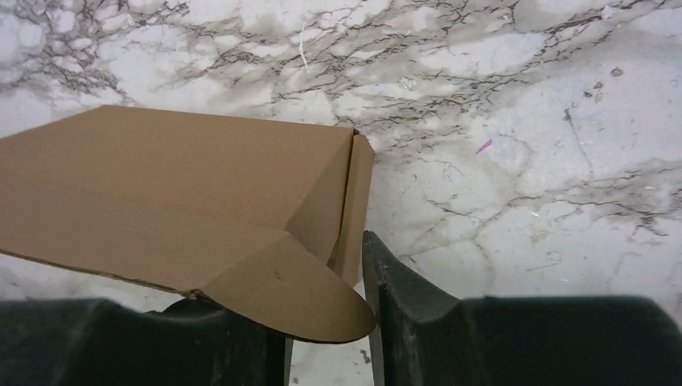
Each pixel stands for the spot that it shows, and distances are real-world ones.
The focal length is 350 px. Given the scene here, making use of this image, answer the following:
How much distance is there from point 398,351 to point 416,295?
14 mm

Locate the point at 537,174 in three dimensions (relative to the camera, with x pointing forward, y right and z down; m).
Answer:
(0.209, 0.117, -0.012)

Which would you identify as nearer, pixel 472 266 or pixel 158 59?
pixel 472 266

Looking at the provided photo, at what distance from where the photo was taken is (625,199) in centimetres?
19.6

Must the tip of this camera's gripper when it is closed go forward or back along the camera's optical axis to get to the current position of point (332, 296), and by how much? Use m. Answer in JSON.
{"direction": "back", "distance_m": 0.046}

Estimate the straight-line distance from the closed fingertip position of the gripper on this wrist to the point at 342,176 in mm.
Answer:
40

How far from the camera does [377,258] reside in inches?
4.48

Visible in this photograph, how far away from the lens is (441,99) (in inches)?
8.95

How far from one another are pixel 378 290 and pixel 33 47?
0.42 metres

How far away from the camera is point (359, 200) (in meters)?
0.21

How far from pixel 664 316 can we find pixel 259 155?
147 mm

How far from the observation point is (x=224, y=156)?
15.8 cm

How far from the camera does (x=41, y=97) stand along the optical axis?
1.063 feet

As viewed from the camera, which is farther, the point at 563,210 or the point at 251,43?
the point at 251,43

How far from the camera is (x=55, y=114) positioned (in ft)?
1.04

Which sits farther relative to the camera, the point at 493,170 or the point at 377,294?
the point at 493,170

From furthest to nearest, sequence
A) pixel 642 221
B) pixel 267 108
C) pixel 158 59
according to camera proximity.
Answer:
1. pixel 158 59
2. pixel 267 108
3. pixel 642 221

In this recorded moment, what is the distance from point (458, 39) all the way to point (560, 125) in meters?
0.08

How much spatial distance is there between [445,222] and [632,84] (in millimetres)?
132

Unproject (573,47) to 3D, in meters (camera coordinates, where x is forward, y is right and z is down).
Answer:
(0.209, 0.139, -0.089)

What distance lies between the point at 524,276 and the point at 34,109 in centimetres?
43.6

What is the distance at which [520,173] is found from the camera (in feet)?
0.69

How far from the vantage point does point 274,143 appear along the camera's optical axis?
17.2cm

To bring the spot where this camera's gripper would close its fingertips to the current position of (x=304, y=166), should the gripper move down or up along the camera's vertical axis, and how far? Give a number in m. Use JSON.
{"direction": "up", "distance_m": 0.031}

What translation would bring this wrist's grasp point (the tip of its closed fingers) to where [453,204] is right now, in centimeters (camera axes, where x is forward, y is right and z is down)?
(7.1, 7.5, -1.3)

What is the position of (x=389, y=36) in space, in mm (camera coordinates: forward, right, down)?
(239, 32, -109)

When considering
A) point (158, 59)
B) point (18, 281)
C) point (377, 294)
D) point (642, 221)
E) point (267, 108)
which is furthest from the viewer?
point (18, 281)
